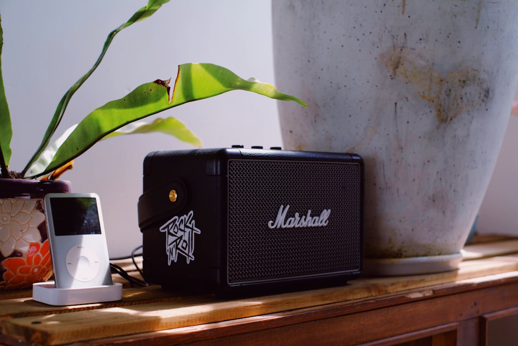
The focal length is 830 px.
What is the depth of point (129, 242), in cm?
133.7
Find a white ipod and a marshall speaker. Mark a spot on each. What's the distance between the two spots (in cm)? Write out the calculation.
White ipod: pixel (77, 240), depth ≈ 93.0 cm
Marshall speaker: pixel (252, 218), depth ≈ 93.9 cm
Gap in the image plane ≈ 19.6 cm
Depth gap = 93.9 - 93.0 = 0.9 cm
Distance = √(gap in the image plane² + depth gap²) = √(19.6² + 0.9²) = 19.6 cm
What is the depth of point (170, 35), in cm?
136.0
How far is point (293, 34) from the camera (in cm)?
114.4
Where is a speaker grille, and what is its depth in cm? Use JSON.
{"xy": [294, 242], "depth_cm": 98.4}
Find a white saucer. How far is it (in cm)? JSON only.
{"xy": [412, 264], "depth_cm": 113.3}
